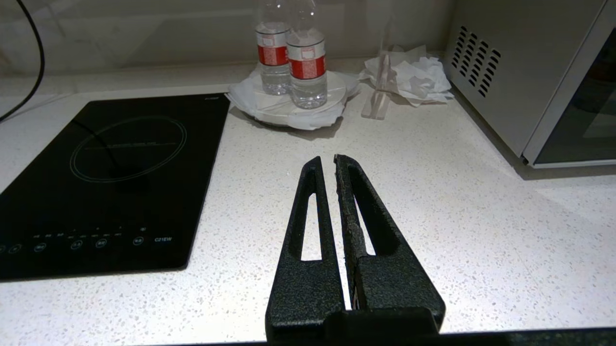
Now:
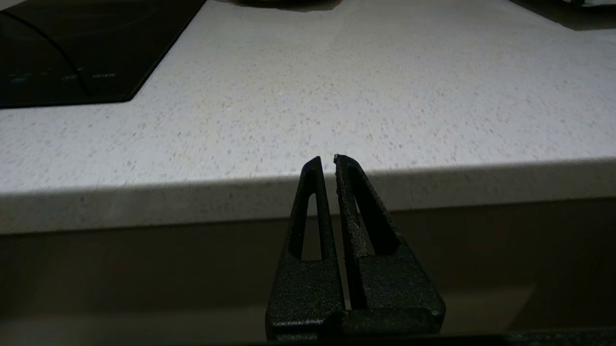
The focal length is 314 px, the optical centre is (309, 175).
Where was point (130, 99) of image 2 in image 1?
[186, 267]
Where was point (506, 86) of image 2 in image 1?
[461, 256]
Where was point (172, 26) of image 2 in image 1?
[204, 163]
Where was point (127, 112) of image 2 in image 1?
[186, 283]
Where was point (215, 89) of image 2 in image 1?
[247, 255]
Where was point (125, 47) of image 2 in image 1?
[172, 196]
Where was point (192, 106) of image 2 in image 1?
[233, 277]
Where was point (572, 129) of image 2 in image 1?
[500, 312]
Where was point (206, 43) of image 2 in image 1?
[234, 187]
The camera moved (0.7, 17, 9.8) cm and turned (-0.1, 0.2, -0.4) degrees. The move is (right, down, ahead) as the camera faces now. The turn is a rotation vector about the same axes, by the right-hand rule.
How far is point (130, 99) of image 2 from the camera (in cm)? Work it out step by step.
Match in image 1: (186, 267)
Lens distortion: small
Corrected for the turn = (186, 267) rotated by (0.1, -0.2, 0.4) degrees = (184, 266)
Disparity in y = 266 - 99 = 167 px
Pixels from centre = 266 - 175 = 91 px
Depth = (focal length · move down - pixels from centre · move ahead) / disparity = (314 · 17 - 91 · 9.8) / 167 = (5338 - 891.8) / 167 = 4446.2 / 167 = 26.6 cm
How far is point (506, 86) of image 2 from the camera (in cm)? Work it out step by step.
Match in image 1: (461, 256)
Lens distortion: small
Corrected for the turn = (461, 256) rotated by (0.1, -0.2, 0.4) degrees = (459, 256)
Disparity in y = 256 - 86 = 170 px
Pixels from centre = 256 - 175 = 81 px
Depth = (focal length · move down - pixels from centre · move ahead) / disparity = (314 · 17 - 81 · 9.8) / 170 = (5338 - 793.8) / 170 = 4544.2 / 170 = 26.7 cm
